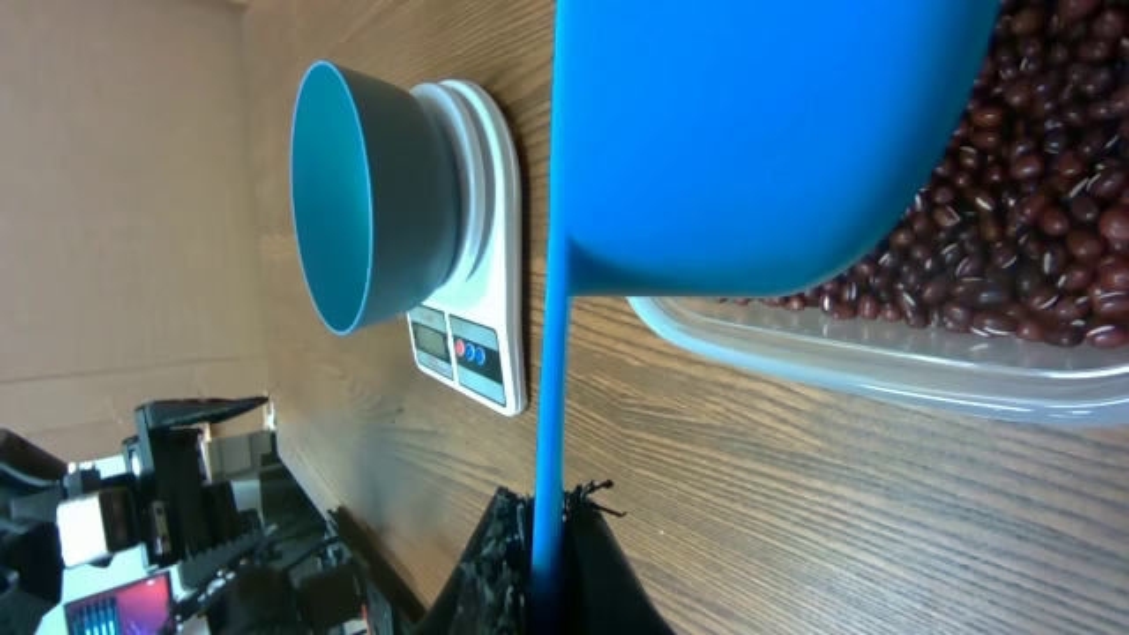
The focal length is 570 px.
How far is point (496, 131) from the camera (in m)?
0.346
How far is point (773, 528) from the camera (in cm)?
24.6
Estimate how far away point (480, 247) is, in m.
0.360
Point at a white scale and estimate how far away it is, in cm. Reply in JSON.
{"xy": [464, 325], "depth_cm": 40.2}
